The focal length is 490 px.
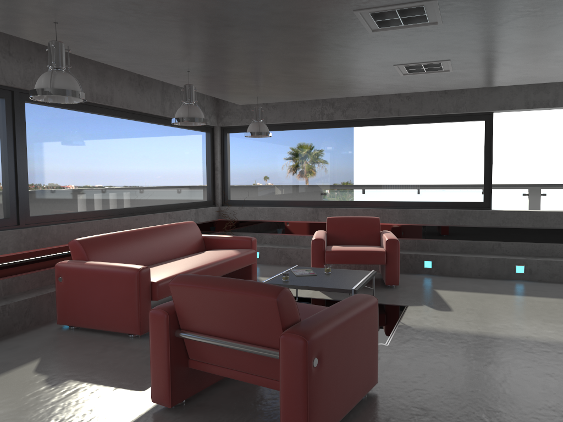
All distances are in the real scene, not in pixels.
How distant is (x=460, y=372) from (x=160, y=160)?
5533mm

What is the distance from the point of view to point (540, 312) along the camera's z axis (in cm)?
527

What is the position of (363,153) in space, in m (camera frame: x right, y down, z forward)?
(1.38, -0.98, 8.27)

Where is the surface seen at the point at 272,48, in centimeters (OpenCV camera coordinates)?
(-8, -146, 436)

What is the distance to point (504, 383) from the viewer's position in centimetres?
348

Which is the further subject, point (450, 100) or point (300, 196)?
point (300, 196)

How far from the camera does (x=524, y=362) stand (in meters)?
3.86

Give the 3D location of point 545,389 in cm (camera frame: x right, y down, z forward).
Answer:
(183, 124, 338)

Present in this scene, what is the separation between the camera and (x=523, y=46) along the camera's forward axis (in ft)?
14.4

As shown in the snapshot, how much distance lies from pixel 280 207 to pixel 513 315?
4484 millimetres

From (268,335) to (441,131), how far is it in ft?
19.8

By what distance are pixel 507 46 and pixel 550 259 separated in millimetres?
3796

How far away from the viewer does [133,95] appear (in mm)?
6814

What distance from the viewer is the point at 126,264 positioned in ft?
15.2

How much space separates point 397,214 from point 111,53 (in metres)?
5.11

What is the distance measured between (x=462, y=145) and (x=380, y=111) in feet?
4.56

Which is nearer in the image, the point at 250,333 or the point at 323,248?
the point at 250,333

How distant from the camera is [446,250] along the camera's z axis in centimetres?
769

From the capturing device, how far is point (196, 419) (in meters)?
3.00

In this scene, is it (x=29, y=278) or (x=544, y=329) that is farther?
(x=29, y=278)

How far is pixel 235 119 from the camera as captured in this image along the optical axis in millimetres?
8907

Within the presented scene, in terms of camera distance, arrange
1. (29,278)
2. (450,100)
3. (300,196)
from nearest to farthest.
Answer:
(29,278) < (450,100) < (300,196)

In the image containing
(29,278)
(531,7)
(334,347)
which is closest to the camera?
(334,347)
